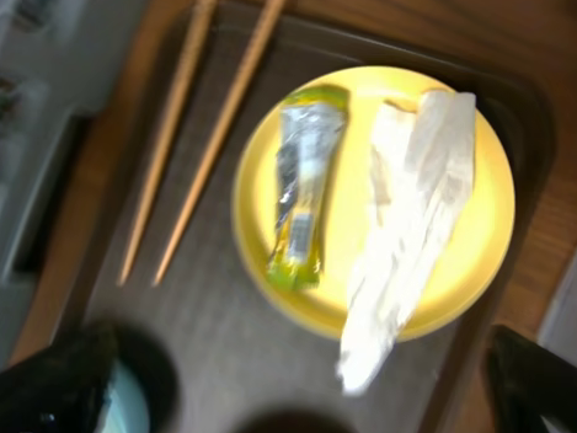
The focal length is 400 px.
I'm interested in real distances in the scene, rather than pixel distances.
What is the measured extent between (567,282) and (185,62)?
0.314m

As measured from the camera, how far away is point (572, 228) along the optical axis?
259mm

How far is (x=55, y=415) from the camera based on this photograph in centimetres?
7.4

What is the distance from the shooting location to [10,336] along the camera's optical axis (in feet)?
1.133

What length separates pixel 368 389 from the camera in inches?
11.06

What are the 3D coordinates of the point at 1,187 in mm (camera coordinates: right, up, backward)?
(-208, 21, -290)

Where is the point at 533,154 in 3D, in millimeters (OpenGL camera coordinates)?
(166, 42, -267)

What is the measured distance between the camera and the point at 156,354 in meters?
0.318

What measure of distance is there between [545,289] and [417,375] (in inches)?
4.04

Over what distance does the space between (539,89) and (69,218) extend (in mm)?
379

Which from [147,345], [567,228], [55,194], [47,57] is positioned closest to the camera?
[567,228]

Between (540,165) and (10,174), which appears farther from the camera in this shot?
(10,174)

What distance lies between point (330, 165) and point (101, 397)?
229 mm

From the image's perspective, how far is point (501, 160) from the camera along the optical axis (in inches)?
9.86

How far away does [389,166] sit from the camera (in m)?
0.281

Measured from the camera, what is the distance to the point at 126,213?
329mm

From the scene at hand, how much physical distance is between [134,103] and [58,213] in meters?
0.117

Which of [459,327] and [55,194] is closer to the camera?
[459,327]

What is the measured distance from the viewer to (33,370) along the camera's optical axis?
2.74 inches

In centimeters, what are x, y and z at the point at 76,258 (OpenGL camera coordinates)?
(-18.0, -3.6, -34.1)

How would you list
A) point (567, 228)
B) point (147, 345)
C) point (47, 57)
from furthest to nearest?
point (147, 345) → point (47, 57) → point (567, 228)

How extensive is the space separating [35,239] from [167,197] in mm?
122

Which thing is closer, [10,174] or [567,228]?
[567,228]
